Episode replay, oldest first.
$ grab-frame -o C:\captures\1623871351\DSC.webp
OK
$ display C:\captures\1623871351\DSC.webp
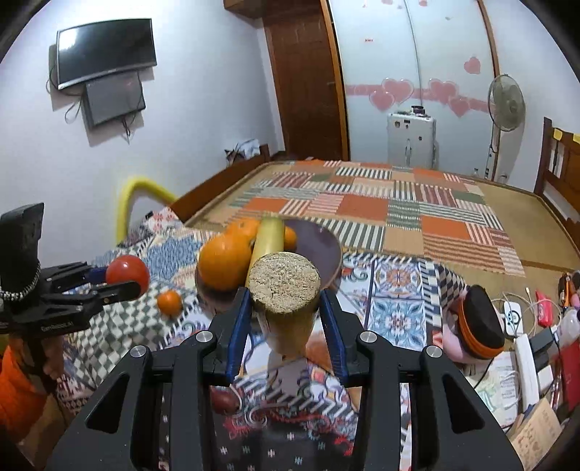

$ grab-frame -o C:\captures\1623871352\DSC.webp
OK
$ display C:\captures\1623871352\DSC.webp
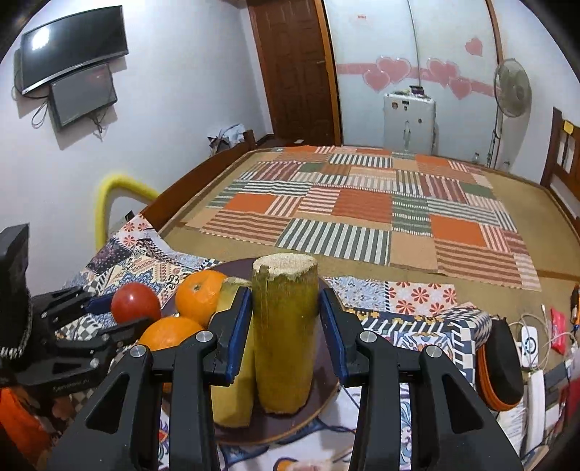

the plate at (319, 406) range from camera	0.125 m.
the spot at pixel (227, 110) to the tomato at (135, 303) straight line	2.242 m.
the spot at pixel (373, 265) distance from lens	0.486 m.
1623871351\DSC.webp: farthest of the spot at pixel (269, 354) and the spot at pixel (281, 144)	The spot at pixel (281, 144).
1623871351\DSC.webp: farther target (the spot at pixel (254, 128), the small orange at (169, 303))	The spot at pixel (254, 128).
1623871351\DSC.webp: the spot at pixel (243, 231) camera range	0.300 m.
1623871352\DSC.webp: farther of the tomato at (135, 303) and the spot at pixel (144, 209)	The spot at pixel (144, 209).
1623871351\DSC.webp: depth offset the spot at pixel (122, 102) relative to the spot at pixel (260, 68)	-1.302 m.
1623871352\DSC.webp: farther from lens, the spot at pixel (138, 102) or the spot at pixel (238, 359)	The spot at pixel (138, 102).
